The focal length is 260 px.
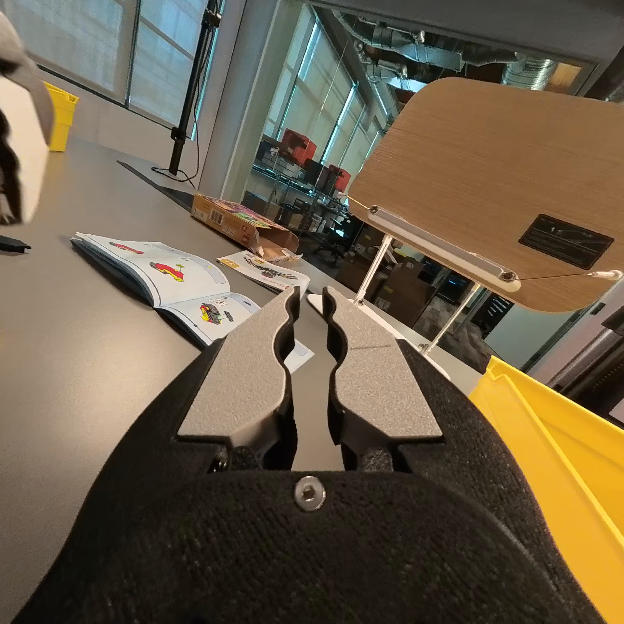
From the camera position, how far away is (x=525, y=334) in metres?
3.616

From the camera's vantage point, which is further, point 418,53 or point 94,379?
point 418,53

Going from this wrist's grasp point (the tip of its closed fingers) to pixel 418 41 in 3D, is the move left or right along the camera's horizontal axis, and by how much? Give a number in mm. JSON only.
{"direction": "right", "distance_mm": 1129}

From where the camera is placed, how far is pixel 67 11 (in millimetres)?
1928

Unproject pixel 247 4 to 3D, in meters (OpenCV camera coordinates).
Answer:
(-0.667, -3.199, 2.720)

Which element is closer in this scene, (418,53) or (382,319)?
(382,319)

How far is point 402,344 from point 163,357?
182 millimetres

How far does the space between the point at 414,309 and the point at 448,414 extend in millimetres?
2806

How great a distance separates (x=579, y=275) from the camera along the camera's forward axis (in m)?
0.267

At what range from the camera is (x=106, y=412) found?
5.89 inches

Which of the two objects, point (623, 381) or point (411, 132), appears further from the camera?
point (623, 381)

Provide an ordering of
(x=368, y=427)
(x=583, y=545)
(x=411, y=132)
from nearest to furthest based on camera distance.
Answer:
(x=368, y=427) < (x=583, y=545) < (x=411, y=132)

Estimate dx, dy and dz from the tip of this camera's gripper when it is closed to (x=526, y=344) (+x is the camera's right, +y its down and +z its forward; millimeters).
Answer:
(2898, 454, 3380)

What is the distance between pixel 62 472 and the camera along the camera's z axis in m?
0.120

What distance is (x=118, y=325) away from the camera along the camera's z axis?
208 millimetres

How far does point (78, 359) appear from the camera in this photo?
169 millimetres

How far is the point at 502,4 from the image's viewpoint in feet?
6.419

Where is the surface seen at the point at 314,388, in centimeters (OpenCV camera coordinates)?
(0.2, 7.3, 24.9)

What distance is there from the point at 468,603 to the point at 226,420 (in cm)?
5.6

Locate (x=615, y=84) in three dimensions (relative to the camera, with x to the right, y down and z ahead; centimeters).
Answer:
(237.5, -177.5, 204.7)

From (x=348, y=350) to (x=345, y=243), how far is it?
4342mm

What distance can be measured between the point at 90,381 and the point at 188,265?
17.4cm

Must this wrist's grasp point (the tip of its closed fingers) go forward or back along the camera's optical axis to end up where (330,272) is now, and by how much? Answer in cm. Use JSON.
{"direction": "forward", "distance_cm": 365.5}

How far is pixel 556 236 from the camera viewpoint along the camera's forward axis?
29.2cm

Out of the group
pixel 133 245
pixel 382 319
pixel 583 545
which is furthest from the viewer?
pixel 382 319

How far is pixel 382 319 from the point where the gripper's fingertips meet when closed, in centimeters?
36.1

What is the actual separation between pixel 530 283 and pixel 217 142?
3.823 metres
